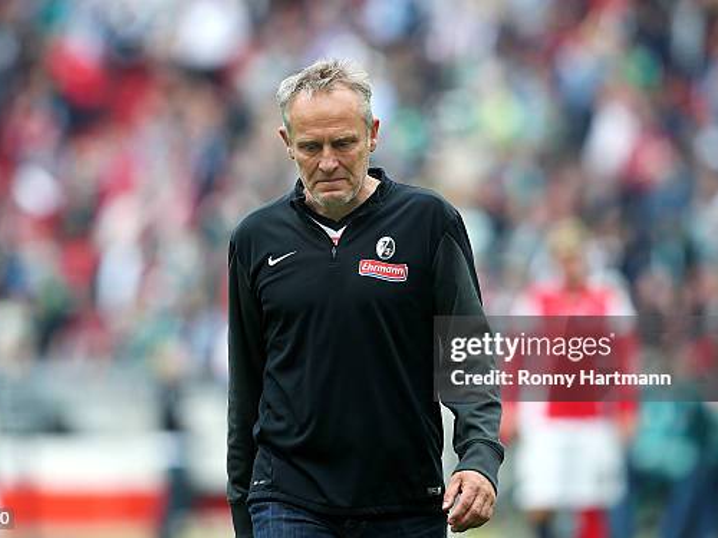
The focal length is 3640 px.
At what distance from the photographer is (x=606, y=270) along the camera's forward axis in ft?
94.7

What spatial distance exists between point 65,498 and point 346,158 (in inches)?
564

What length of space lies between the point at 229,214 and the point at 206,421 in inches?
345

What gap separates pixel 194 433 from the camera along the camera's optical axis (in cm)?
2422

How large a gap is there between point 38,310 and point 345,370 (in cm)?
2174

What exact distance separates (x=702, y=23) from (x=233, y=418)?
2484 cm

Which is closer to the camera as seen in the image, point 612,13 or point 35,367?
point 35,367

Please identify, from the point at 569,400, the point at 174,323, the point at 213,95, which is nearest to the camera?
the point at 569,400

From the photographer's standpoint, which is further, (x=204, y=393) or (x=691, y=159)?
(x=691, y=159)

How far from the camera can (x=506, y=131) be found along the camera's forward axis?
33970 mm

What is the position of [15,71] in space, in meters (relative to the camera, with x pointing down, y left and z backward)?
(-2.07, 3.59, -37.93)

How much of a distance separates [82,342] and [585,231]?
4583 millimetres

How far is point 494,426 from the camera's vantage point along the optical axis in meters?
10.2

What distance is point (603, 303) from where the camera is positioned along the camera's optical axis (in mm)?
23080

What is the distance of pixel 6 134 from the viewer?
3693cm

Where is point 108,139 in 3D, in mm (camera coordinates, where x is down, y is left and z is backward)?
(-1297, 2515, -36497)

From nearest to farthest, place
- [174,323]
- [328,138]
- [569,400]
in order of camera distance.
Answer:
1. [328,138]
2. [569,400]
3. [174,323]

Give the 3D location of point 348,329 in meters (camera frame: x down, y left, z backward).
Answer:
(0.17, 0.03, -10.16)

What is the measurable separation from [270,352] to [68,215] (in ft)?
79.9

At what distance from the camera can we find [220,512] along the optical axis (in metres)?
24.1

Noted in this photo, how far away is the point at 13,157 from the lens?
3637cm

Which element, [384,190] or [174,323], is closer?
[384,190]

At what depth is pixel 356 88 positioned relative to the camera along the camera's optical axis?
33.6 feet
